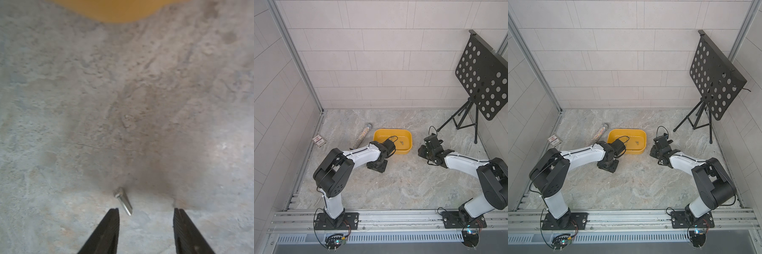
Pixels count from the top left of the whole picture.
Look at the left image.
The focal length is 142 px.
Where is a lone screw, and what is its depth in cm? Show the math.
Position in the image: (124, 201)
Edges: (116, 188), (132, 211)
Apparent size = √((132 − 116)² + (211 − 188)²) = 28 px
Real size ≈ 2.1 cm
Distance from the camera = focal length × real size / apparent size = 142 × 2.1 / 28 = 10.7 cm
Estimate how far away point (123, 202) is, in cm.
10.7
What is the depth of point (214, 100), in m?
0.071
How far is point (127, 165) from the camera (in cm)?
9.5
